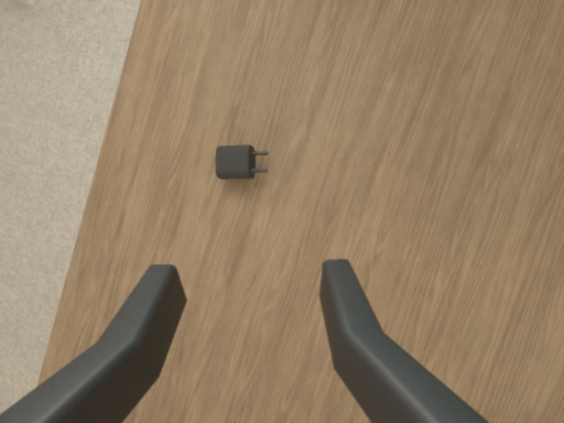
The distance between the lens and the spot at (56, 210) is 56.9 inches.
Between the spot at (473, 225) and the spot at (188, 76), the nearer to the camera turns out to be the spot at (473, 225).
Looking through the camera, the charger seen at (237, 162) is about 10.3 inches away.
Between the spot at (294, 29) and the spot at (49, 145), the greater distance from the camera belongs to the spot at (49, 145).
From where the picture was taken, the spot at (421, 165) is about 9.5 inches away.
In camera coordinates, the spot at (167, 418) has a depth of 12.0 inches.
